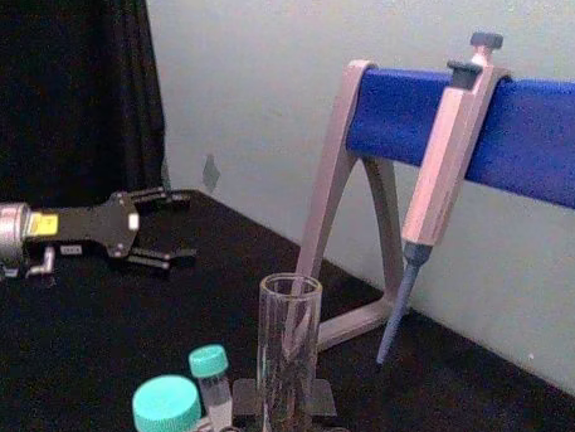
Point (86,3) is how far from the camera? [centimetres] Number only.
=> 95.0
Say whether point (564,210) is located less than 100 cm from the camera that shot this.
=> yes
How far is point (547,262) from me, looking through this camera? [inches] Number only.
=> 17.3
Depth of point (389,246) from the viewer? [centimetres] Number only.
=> 51.9
